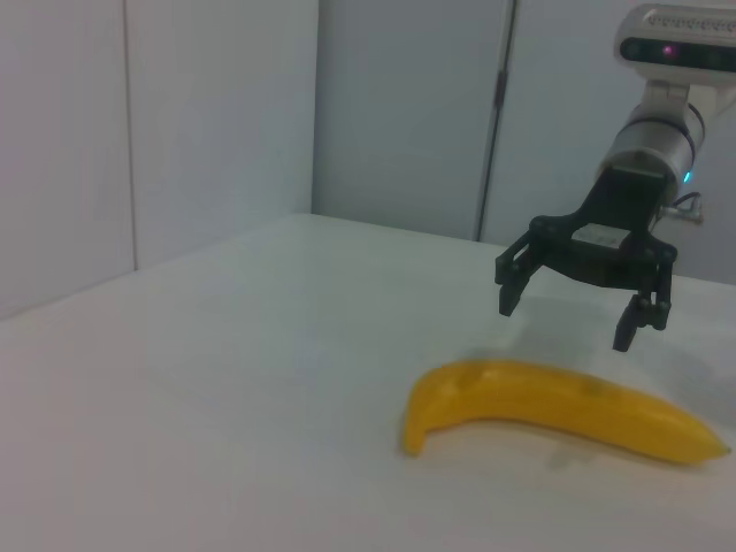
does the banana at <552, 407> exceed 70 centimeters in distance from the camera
No.
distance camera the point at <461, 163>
It's roughly 93.1 centimeters from the lens.
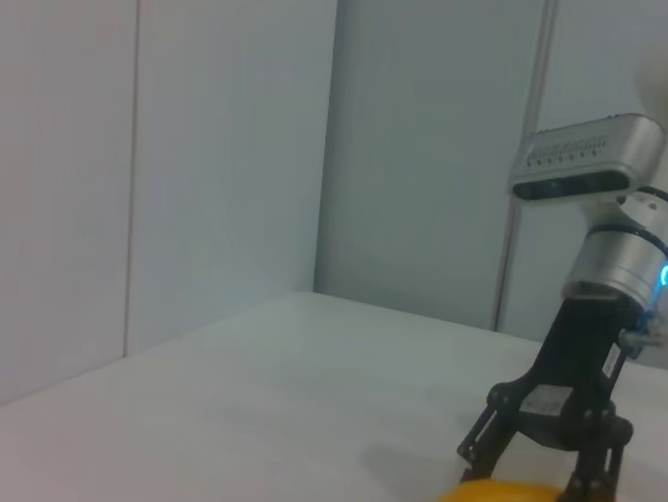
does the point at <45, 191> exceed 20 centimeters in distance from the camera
Yes.
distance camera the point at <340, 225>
It's roughly 100.0 centimeters from the lens.
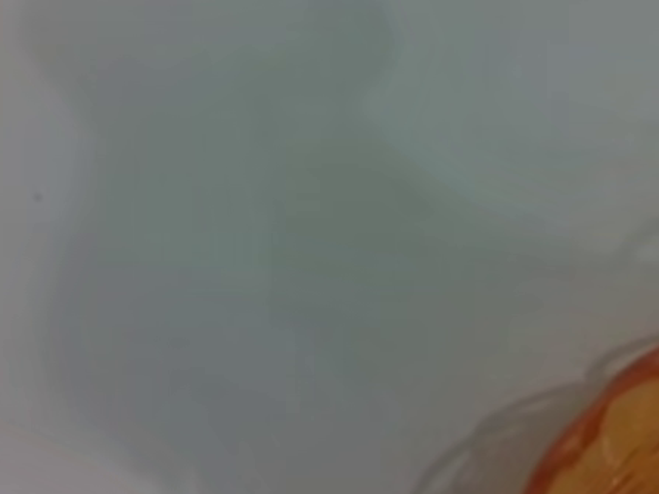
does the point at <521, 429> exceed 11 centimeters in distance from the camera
Yes.
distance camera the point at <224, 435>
It's roughly 24.9 centimeters from the lens.
